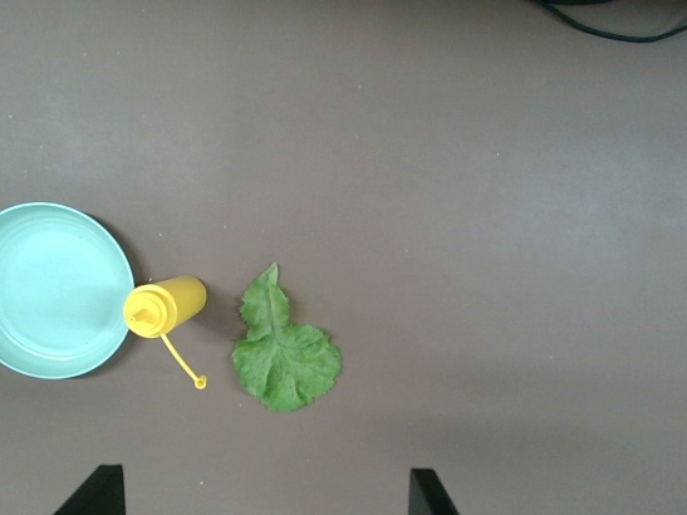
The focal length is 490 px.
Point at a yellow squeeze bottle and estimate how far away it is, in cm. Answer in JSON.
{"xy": [156, 307], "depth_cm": 41.3}
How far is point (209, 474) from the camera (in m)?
0.594
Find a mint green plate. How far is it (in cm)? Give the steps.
Location: (44, 280)
Opposite edges: (34, 375), (54, 203)
Size in pixels = √((54 - 34)² + (375 - 203)²) = 173 px
Physical size ≈ 19.7 cm
Distance from the camera = focal length · physical size / size in pixels = 490 · 19.7 / 173 = 55.8 cm
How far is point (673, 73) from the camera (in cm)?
52.5
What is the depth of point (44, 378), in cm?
57.8
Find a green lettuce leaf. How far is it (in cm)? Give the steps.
Location: (288, 363)
Opposite edges: (242, 302), (314, 398)
Size in pixels = √((314 - 242)² + (398 - 302)²) = 120 px
Physical size ≈ 14.0 cm
Distance from the camera = focal length · physical size / size in pixels = 490 · 14.0 / 120 = 57.2 cm
